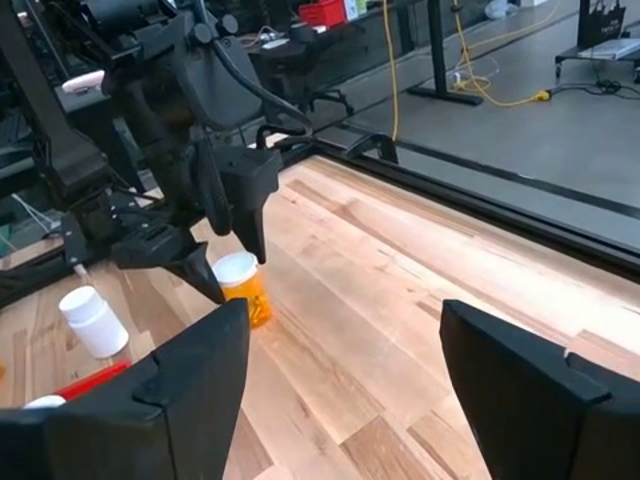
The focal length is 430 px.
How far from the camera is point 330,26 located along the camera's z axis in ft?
7.736

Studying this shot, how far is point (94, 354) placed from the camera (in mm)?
444

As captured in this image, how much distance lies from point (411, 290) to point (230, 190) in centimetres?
19.7

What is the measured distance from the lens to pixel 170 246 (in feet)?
1.084

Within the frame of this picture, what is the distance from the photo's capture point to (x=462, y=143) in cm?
274.3

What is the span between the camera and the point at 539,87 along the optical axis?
10.155 ft

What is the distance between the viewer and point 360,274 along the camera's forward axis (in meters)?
0.461

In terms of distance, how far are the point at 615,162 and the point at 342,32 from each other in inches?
62.05

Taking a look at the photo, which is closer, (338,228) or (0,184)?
(338,228)

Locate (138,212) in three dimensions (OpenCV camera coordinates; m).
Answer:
(-0.278, -0.042, 0.651)

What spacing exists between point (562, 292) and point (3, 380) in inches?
22.23

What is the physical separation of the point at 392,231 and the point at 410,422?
246 mm

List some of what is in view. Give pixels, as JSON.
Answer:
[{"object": "orange pill bottle", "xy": [246, 294]}]

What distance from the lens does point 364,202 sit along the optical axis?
22.91 inches

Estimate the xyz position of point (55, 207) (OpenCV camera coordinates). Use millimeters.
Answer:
(-356, -44, 569)

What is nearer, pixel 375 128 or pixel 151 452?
pixel 151 452

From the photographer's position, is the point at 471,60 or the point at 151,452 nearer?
the point at 151,452

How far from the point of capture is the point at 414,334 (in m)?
0.377
